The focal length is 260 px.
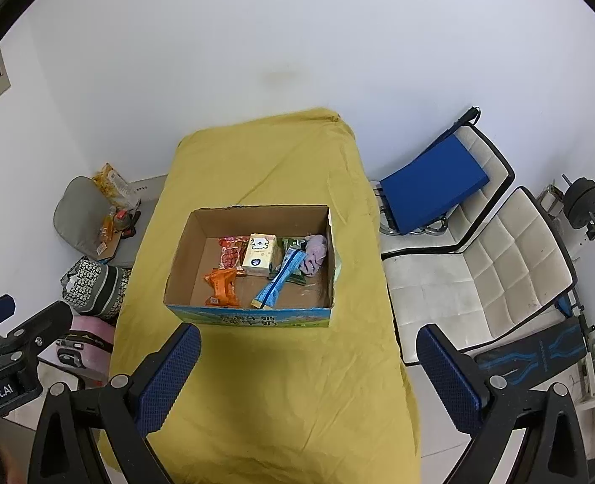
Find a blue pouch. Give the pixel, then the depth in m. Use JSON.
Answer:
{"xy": [277, 283], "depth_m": 0.502}

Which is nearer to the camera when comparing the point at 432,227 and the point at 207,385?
the point at 207,385

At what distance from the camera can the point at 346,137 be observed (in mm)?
901

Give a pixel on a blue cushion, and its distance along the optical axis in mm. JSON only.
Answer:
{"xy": [432, 188], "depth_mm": 937}

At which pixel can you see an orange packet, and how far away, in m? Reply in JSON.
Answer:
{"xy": [222, 287], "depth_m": 0.540}

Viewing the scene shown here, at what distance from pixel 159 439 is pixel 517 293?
1.088 m

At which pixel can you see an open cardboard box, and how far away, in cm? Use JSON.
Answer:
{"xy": [183, 239], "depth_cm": 57.3}

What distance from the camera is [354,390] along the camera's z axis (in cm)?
43.5

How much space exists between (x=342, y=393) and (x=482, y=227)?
2.814 ft

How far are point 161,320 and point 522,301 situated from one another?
41.75 inches

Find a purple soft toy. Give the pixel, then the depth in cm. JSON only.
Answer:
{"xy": [315, 254], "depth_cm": 57.7}

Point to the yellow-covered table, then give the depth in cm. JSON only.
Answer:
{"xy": [268, 387], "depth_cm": 45.2}

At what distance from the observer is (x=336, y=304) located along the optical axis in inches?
22.01

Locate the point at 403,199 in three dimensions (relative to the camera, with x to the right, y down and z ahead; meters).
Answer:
(0.448, -0.184, 1.035)

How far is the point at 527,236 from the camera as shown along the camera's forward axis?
59.3 centimetres

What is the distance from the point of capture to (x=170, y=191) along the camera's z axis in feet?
2.700

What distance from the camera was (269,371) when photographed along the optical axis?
47.1cm

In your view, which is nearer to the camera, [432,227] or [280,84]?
[280,84]

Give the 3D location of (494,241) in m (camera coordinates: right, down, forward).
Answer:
(0.718, -0.007, 0.750)

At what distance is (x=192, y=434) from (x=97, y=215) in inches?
46.64

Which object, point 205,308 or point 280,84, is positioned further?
point 280,84

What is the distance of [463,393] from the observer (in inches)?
2.50

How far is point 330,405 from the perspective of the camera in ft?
1.379
